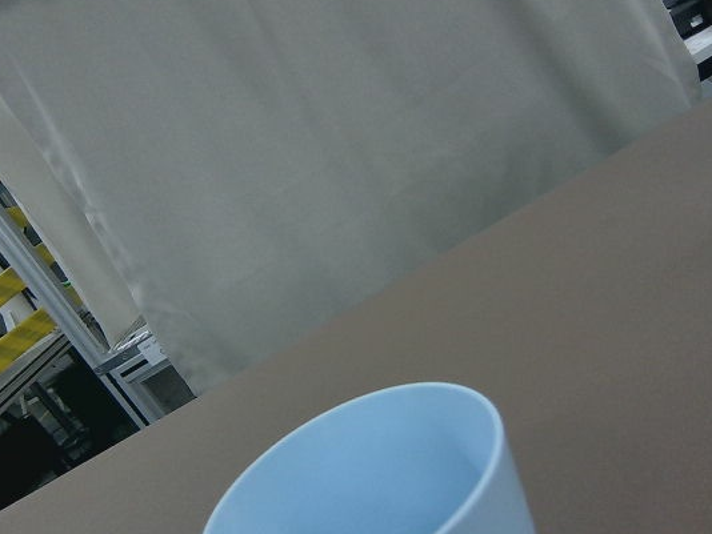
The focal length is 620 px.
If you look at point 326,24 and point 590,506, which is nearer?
point 590,506

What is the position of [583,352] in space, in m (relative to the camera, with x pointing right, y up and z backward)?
(0.108, -0.040, -0.296)

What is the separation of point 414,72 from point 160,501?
2.721ft

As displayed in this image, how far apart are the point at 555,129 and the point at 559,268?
747 millimetres

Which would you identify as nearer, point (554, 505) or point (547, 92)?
point (554, 505)

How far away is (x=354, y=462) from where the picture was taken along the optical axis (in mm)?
191

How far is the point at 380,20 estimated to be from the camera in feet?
3.358

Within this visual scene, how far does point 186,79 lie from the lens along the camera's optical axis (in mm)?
1034

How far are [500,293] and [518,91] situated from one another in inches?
29.05

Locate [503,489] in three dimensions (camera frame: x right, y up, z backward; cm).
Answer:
(3.3, -5.0, -13.9)

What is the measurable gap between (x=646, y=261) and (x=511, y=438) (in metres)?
0.137

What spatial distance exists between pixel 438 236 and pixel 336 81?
0.322 meters

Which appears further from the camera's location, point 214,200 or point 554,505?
point 214,200

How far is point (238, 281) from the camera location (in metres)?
1.121

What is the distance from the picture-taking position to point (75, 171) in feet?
3.512

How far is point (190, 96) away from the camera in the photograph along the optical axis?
3.415 feet

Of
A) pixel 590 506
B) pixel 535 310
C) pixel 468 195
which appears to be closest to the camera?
pixel 590 506

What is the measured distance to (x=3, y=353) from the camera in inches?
74.91

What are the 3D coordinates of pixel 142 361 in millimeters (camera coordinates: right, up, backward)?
(-411, -182, -1182)

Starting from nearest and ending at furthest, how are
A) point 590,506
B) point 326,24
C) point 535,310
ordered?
point 590,506 → point 535,310 → point 326,24

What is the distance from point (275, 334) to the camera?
1.146m

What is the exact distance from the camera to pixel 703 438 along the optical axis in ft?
0.698

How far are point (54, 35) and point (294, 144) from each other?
432 millimetres
